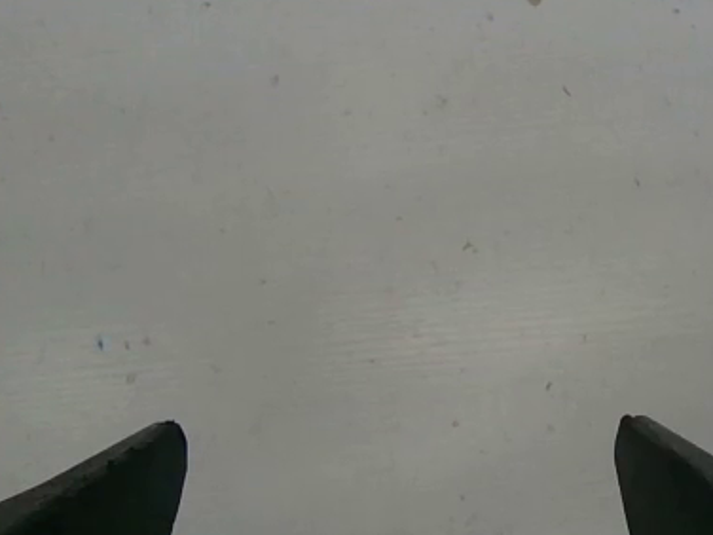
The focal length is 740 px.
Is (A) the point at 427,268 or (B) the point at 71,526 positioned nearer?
(B) the point at 71,526

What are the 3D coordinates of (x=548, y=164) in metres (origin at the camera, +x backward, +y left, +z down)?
(-0.333, -0.088, -0.047)

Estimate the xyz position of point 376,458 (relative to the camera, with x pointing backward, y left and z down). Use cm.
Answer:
(-30.4, -0.9, 7.9)

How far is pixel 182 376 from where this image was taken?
1.014ft

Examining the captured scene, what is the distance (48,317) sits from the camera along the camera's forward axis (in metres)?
0.313

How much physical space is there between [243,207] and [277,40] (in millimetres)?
78

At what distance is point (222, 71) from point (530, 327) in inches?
6.89

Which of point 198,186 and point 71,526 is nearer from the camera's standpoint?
point 71,526

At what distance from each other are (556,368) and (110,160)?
210mm

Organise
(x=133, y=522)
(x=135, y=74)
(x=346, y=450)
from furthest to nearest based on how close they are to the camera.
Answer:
(x=135, y=74) > (x=346, y=450) > (x=133, y=522)

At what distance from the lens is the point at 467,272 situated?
1.053 feet

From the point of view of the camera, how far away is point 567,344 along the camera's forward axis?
31.6 centimetres

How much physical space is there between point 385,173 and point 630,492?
216mm

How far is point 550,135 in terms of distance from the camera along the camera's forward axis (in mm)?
335

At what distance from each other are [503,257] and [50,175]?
19.4 centimetres

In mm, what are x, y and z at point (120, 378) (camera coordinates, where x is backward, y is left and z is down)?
(-308, 94, 45)

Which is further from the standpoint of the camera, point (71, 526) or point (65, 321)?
point (65, 321)

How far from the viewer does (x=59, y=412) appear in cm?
30.5

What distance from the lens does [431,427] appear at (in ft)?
1.007

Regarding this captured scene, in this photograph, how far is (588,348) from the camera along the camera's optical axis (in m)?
0.316

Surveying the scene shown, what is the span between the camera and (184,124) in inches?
13.05

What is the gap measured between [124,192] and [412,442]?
16.0 centimetres

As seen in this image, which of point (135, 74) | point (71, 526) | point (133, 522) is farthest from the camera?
point (135, 74)
